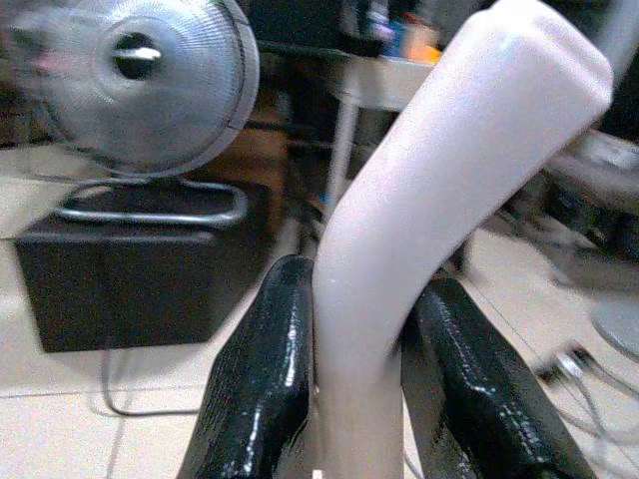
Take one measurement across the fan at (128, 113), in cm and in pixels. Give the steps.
Physical size ≈ 39.0 cm
Edges: (38, 113), (249, 113)
Size in the image = 249 - 38 = 211 px
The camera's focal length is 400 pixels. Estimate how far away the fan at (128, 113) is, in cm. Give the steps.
Distance from the camera = focal length * physical size / size in the image = 400 * 39.0 / 211 = 73.9 cm
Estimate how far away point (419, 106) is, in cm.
6.9
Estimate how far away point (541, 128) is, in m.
0.064
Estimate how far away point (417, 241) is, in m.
0.070
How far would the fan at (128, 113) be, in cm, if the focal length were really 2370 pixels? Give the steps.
Distance from the camera = focal length * physical size / size in the image = 2370 * 39.0 / 211 = 438.1 cm
